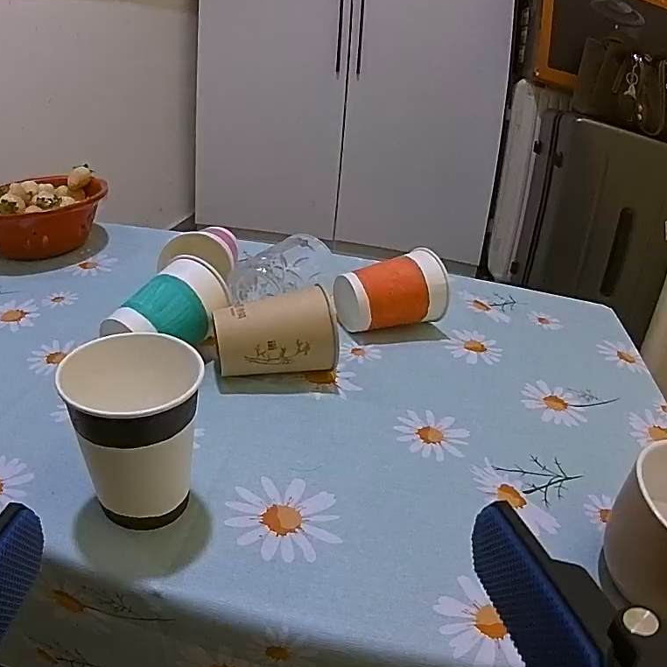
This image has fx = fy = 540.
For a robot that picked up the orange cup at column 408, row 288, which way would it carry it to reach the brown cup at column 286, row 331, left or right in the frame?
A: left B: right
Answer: A
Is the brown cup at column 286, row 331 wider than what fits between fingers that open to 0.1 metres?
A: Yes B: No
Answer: B
